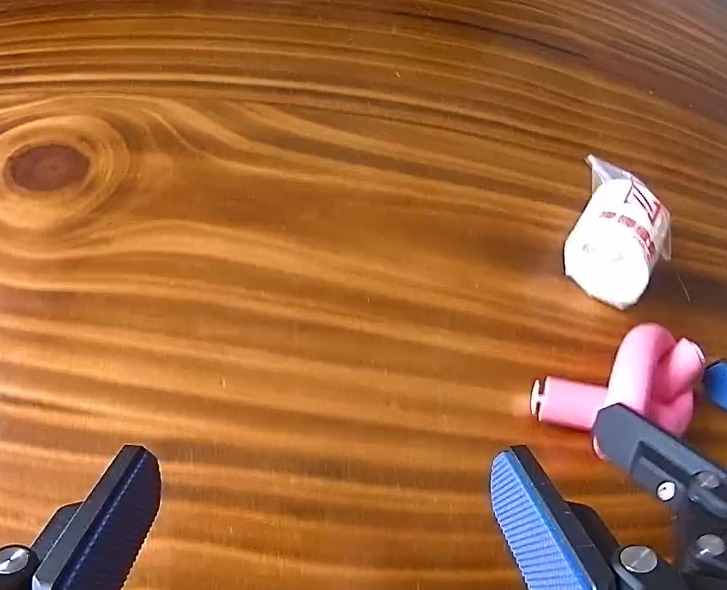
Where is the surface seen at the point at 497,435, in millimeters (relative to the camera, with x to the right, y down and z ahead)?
(49, 50, 181)

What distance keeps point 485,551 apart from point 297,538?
2.53 inches

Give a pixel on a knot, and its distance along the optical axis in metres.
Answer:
(650, 367), 0.166 metres

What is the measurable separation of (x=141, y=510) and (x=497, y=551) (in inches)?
4.81

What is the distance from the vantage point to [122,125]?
212mm

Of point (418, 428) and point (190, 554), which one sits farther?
point (418, 428)

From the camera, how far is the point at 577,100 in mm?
274

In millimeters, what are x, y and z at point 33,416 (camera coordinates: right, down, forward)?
(-113, 42, 154)

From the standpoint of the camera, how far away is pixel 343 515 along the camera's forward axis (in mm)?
161

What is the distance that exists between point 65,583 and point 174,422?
4.01 inches

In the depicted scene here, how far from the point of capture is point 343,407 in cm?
17.6

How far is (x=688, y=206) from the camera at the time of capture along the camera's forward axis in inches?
10.07

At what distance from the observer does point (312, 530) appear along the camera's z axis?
0.515ft

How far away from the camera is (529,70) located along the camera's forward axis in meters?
0.276

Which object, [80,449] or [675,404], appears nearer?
[80,449]

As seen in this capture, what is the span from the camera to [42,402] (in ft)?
0.515

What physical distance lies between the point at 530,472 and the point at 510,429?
0.270ft

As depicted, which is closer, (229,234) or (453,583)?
(453,583)
